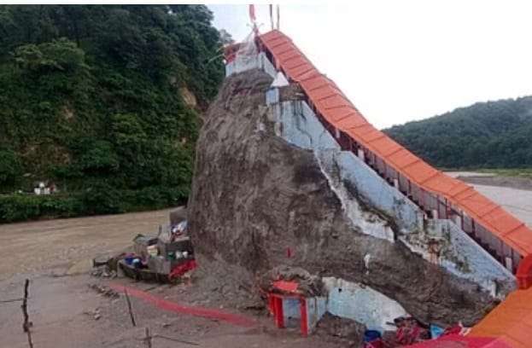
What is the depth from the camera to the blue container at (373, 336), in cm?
775.6
